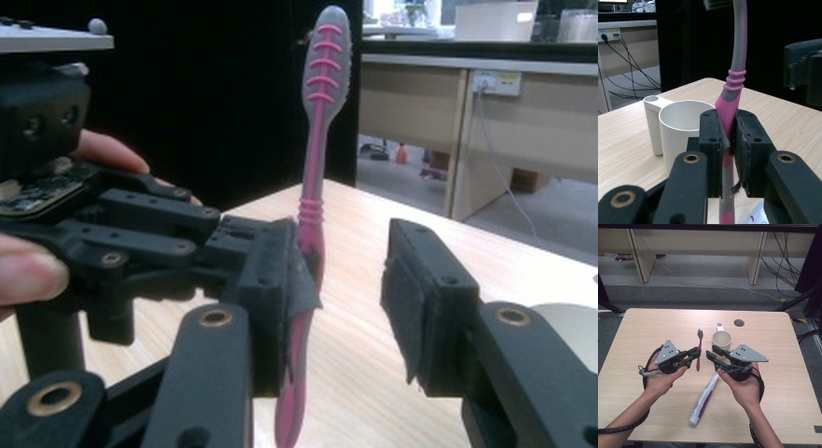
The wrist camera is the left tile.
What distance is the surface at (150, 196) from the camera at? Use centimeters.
18 centimeters
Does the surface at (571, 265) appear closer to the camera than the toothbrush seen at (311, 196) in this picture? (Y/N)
N
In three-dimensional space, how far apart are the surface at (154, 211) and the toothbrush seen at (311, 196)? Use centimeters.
8 centimeters
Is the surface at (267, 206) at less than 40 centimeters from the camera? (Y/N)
N
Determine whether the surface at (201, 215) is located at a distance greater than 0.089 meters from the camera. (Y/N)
Y
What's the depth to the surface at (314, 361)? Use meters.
0.32 meters
